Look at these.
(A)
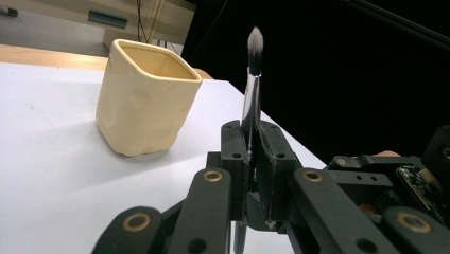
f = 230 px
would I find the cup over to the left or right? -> left
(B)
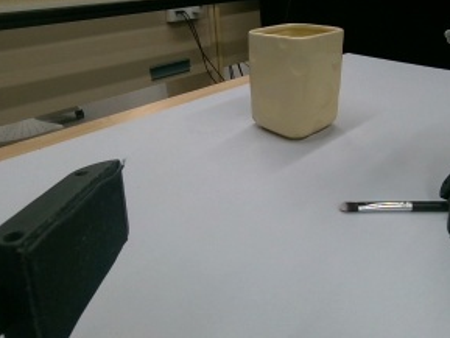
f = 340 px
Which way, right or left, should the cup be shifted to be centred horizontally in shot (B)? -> left
